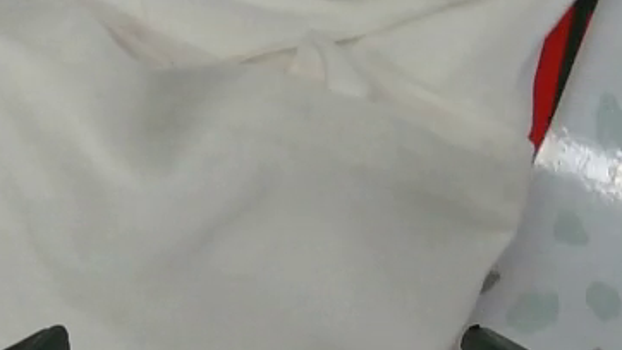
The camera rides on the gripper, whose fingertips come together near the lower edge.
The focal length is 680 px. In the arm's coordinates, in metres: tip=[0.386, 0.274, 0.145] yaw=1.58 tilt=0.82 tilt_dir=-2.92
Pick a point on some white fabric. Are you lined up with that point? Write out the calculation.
White fabric: at (262, 249)
Spot straight below the gripper: (339, 283)
Offset right in the picture ~ -0.032 m
Offset up in the picture ~ 0.013 m
Picture right, in the arm's axes = (cos(yaw), sin(yaw)) = (cos(1.58), sin(1.58)) = (-0.009, 1.000)
Picture up, in the arm's axes = (-sin(yaw), cos(yaw)) = (-1.000, -0.009)
Move = offset right * picture right + offset up * picture up = -0.032 * (-0.009, 1.000) + 0.013 * (-1.000, -0.009) = (-0.013, -0.032) m
Target = tip + move = (0.386, 0.274) + (-0.013, -0.032) = (0.373, 0.242) m
Distance to move = sqrt((-0.013)**2 + (-0.032)**2) = 0.035 m
Lined up (within 0.02 m)? 0.035 >= 0.02, so no
